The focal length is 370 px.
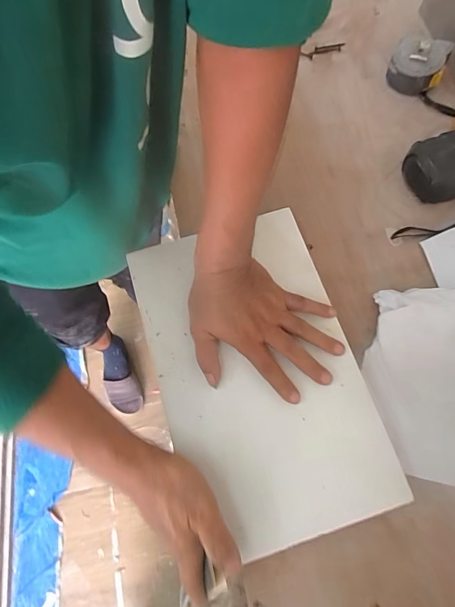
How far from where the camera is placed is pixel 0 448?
1082 mm

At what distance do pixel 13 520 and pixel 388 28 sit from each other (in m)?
1.44

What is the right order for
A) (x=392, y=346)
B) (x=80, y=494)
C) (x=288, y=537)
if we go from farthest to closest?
(x=80, y=494) → (x=392, y=346) → (x=288, y=537)

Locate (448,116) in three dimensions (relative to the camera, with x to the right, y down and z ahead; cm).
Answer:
(30.3, -25.7, 50.4)

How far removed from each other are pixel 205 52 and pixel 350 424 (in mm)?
346

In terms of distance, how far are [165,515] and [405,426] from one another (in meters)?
0.25

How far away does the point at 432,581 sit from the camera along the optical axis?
340 millimetres

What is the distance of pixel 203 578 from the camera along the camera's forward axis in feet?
1.06

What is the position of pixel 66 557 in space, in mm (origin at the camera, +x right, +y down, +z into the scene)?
(-445, 699, 1012)

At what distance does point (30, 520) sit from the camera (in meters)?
1.04

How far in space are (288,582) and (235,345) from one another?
0.22 meters

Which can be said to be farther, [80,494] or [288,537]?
[80,494]

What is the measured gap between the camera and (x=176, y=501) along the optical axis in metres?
0.30

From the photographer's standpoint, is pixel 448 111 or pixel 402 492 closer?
pixel 402 492

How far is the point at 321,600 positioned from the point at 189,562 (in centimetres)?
13.1

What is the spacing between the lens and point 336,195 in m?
0.47

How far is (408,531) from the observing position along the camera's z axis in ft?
1.16

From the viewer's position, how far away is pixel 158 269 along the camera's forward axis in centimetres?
42.9

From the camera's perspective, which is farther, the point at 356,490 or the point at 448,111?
the point at 448,111

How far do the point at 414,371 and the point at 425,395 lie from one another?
0.03m

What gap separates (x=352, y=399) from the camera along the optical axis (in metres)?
0.38

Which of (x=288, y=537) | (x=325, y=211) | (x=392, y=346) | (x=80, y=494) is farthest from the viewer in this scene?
(x=80, y=494)

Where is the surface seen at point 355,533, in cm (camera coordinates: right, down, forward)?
(12.4, 22.3, 35.7)
